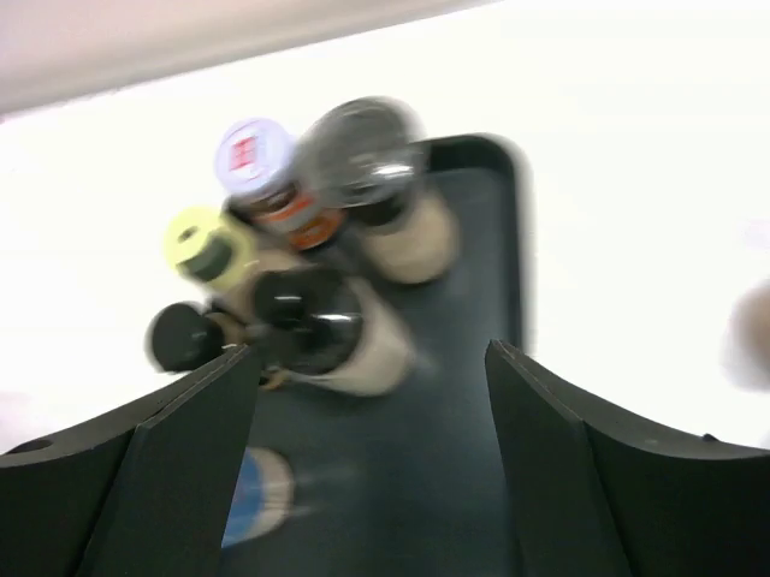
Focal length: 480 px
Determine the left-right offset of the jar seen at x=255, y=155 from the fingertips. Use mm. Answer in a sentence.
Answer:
Measured left/right from the fingertips, the jar seen at x=255, y=155 sits 78 millimeters left.
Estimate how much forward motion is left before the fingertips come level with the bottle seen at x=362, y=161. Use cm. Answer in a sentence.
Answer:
The fingertips would draw even with the bottle seen at x=362, y=161 after a forward move of 11.7 centimeters.
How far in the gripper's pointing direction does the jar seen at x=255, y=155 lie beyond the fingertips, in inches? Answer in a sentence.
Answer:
The jar seen at x=255, y=155 lies ahead of the gripper tips, along the gripper axis, by 7.1 inches.
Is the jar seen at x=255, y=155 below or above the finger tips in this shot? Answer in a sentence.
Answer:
The jar seen at x=255, y=155 appears above the finger tips in the shot.
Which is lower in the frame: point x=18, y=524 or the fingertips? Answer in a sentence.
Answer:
Point x=18, y=524 is lower in the frame.
